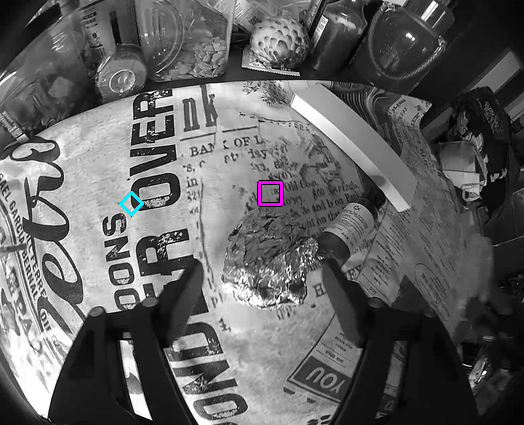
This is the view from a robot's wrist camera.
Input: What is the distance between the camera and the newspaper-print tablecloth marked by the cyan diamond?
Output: 12.6 centimeters
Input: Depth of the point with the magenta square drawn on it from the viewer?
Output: 15.0 centimeters
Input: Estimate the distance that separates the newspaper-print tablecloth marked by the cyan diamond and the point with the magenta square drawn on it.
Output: 10.6 centimeters
